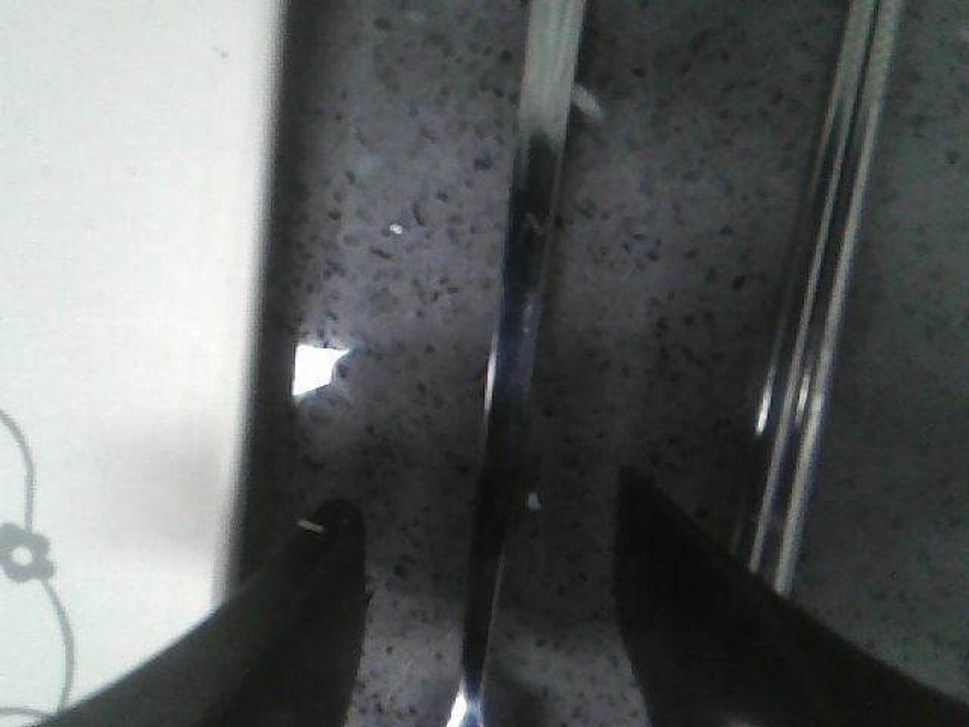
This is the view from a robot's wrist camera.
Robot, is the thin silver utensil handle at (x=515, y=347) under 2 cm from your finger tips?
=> no
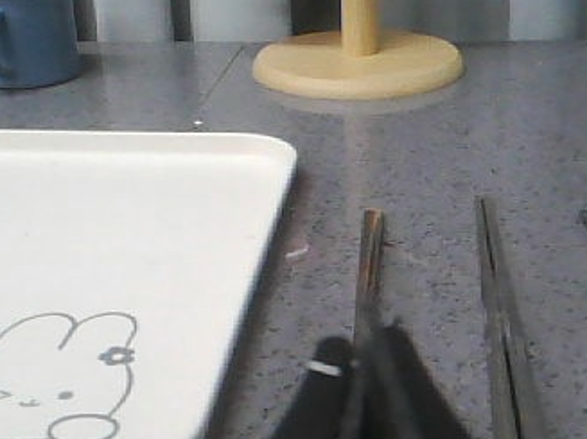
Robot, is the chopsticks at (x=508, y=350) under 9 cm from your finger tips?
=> no
